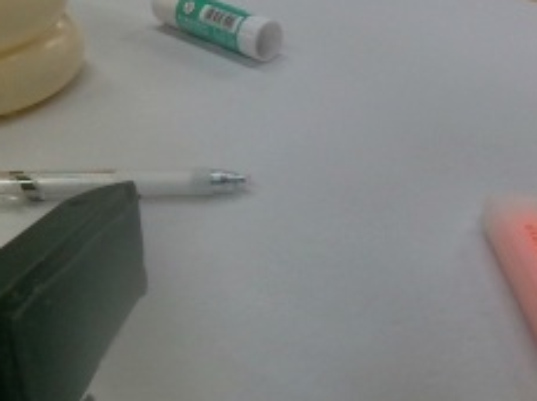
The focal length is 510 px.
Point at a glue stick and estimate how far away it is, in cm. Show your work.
Pixel: (209, 19)
Endpoints: (210, 40), (224, 2)
Size in pixels = sqrt((224 - 210)**2 + (40 - 2)**2) = 40 px
Physical size ~ 2.4 cm
Depth = focal length * physical size / size in pixels = 510 * 2.4 / 40 = 30.6 cm
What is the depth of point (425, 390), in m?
0.146
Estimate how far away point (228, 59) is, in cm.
31.0
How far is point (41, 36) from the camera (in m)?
0.251
